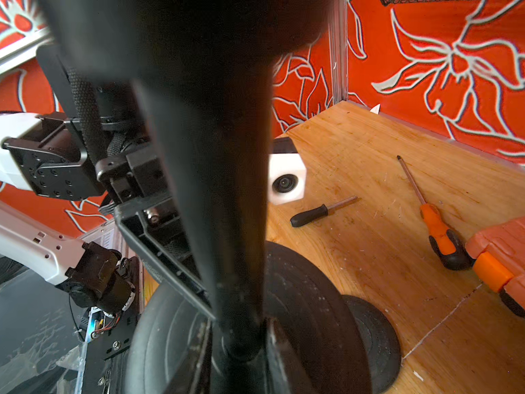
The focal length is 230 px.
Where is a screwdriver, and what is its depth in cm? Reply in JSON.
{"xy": [310, 215], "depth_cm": 46.4}
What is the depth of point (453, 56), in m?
0.441
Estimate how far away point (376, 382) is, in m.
0.271
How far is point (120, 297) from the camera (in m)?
0.453
